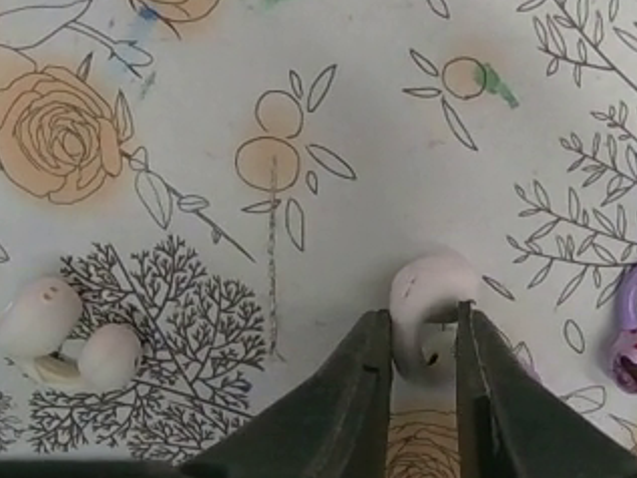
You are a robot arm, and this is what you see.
- Is the spot at pixel (523,85) less than 0.3 m away from where the picture was taken?
= Yes
- Along the viewing direction, how far away is the spot at pixel (414,270)? Give it in metres. Leave out the unit.
= 0.157
- What is the depth value of the spot at pixel (177,25)? Give it in metres. Leave out the unit.
= 0.155
- Estimate the distance between the camera and the spot at pixel (292,119). Give it in metres. Leave out the unit.
= 0.156
